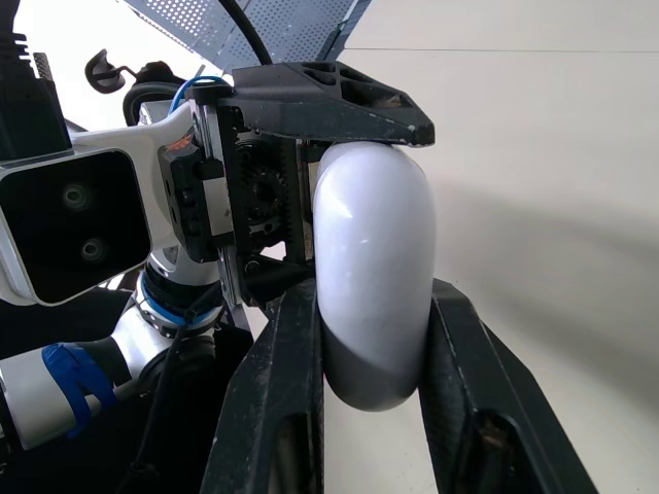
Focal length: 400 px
more distant of the spot at (46, 258) / the spot at (356, 275) ... spot at (46, 258)
the spot at (255, 242) z distance from camera (mm) ... 144
the spot at (377, 157) camera depth (mm) ... 69
